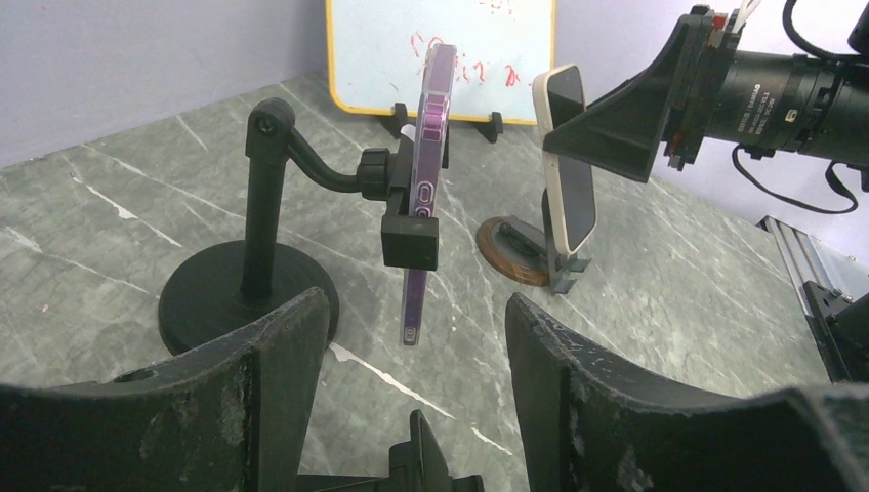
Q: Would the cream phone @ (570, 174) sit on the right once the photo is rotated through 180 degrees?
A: no
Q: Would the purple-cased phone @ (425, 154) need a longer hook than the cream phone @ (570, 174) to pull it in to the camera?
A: no
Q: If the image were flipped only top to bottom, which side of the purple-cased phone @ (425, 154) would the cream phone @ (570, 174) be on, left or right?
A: right
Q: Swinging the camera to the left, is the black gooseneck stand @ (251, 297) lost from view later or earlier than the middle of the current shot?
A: later
